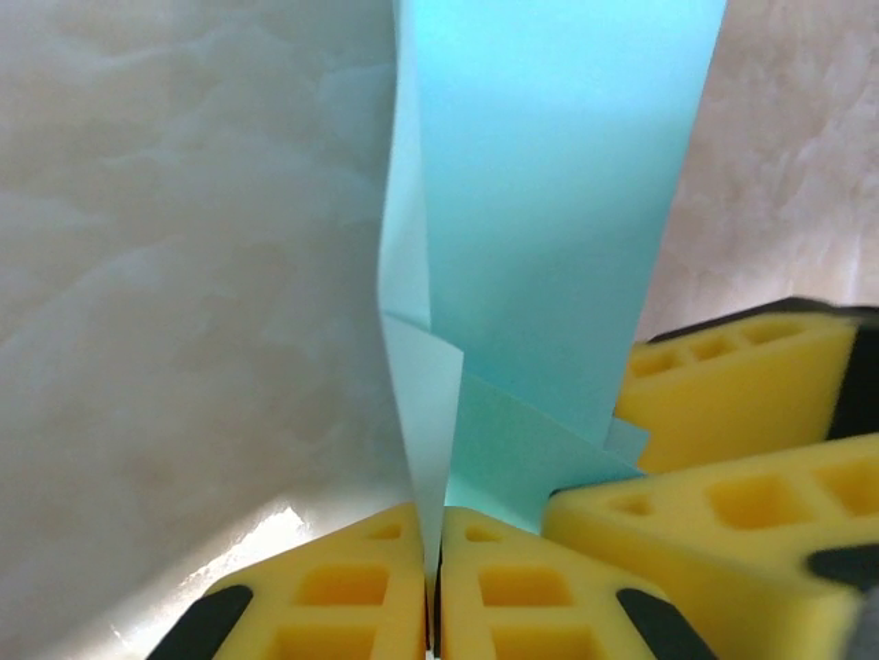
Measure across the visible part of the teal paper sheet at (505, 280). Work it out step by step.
Physical size ≈ 4.8 cm
Opposite edges: (380, 272), (645, 289)
Apparent size = sqrt((645 - 380)^2 + (289 - 272)^2) = 266 px
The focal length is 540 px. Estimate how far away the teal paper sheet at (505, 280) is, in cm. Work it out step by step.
Depth = focal length * physical size / apparent size = 540 * 4.8 / 266 = 9.7 cm
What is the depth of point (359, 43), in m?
0.103
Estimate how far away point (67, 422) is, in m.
0.084
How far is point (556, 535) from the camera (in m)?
0.080
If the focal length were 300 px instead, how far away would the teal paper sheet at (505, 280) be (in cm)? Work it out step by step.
Depth = focal length * physical size / apparent size = 300 * 4.8 / 266 = 5.4 cm
